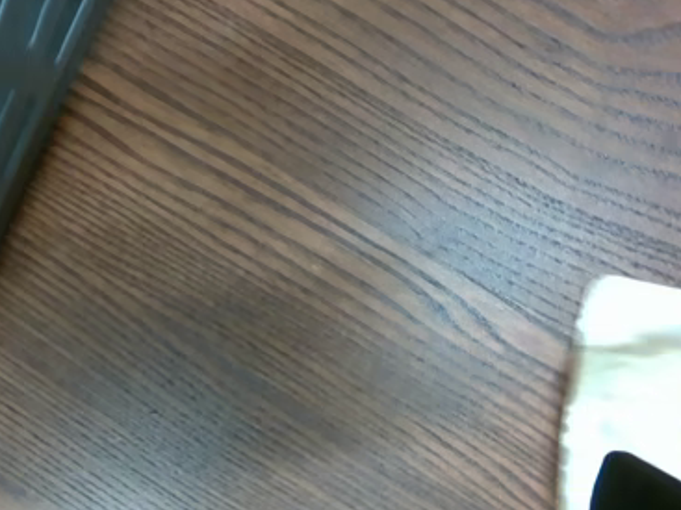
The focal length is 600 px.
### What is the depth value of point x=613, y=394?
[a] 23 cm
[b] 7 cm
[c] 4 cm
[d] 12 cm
a

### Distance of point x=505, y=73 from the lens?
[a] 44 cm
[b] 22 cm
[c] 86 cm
b

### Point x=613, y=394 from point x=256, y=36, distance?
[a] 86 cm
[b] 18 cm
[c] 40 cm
b

